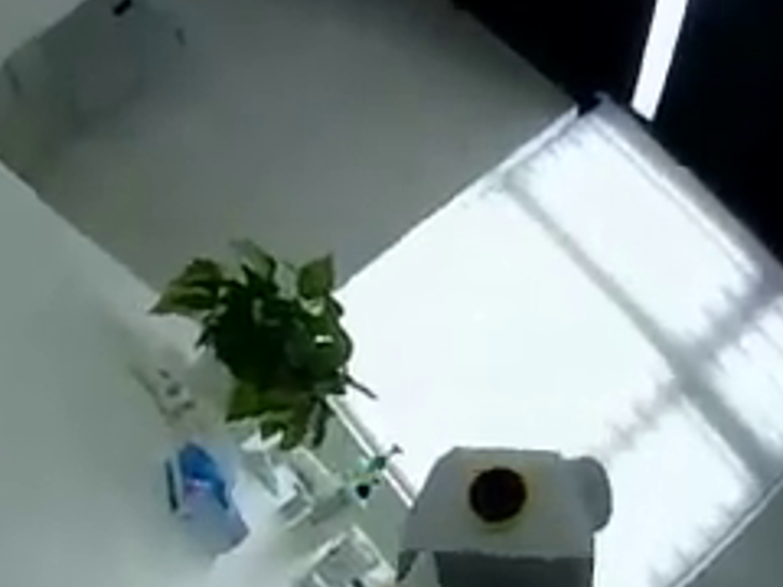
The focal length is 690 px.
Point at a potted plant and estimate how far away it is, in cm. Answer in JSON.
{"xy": [265, 317], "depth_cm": 114.2}
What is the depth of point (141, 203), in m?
2.852
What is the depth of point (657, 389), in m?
2.451
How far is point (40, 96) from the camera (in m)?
3.057
